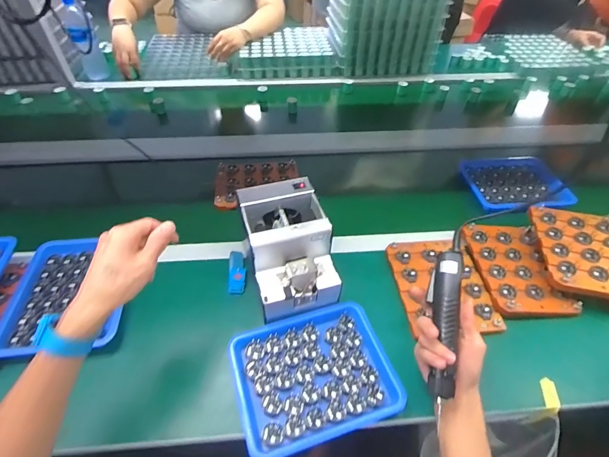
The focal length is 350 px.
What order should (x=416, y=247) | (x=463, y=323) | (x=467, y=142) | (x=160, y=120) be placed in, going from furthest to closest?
(x=467, y=142) → (x=160, y=120) → (x=416, y=247) → (x=463, y=323)

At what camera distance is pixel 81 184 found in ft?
5.38

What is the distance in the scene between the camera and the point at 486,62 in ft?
4.36

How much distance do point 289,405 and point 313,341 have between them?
0.10m

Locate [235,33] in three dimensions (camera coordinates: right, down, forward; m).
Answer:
(-0.240, -0.681, 1.218)

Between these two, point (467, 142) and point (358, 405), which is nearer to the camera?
point (358, 405)

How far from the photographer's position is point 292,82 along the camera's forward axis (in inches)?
50.22

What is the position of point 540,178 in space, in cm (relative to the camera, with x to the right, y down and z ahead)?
(57.3, -12.2, 84.9)

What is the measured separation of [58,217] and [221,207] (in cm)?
133.7

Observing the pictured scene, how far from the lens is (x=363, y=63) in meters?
1.25

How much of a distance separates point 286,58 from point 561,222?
3.218ft

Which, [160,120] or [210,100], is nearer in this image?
[160,120]

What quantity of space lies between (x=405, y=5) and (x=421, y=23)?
88 mm

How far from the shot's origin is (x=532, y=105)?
2231 mm

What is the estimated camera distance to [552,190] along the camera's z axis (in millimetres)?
811

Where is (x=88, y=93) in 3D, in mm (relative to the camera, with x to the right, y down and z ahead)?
(-700, -437, 1131)

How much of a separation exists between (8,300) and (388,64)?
126.7 centimetres

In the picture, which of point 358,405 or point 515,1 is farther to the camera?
point 515,1

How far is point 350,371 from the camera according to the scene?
51.2 cm

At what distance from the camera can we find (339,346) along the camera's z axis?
536 millimetres

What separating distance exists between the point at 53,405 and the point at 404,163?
5.643ft

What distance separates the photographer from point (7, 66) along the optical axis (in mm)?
1241

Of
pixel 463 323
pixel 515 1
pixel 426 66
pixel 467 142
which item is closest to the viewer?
pixel 463 323
